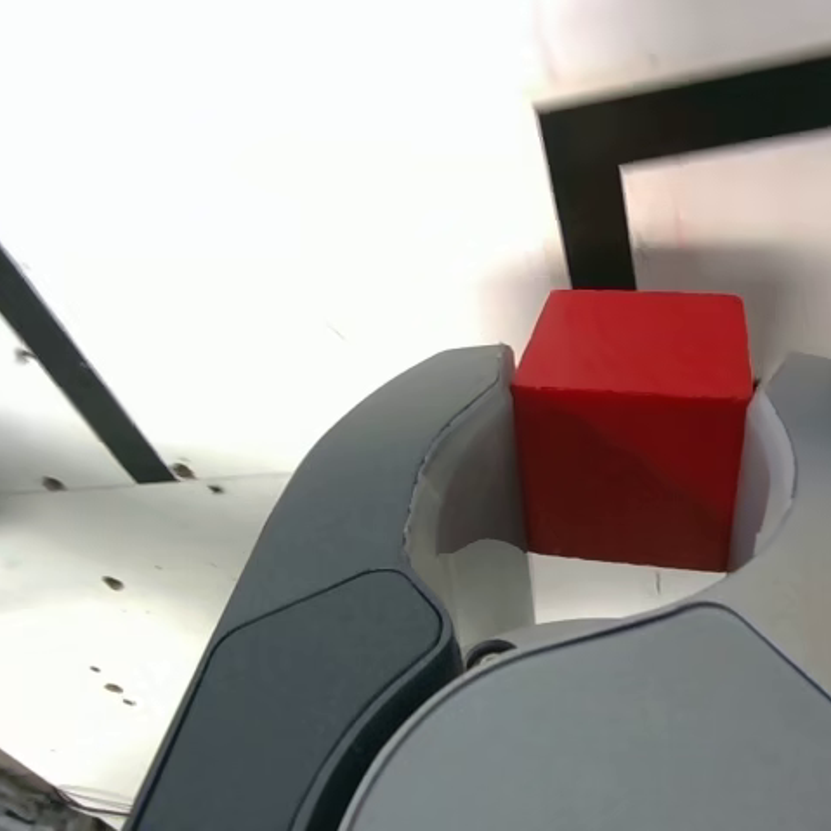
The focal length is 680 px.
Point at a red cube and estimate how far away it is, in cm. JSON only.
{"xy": [632, 387], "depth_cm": 10.7}
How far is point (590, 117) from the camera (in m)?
0.162
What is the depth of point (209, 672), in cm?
6.7
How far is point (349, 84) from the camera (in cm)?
16.4
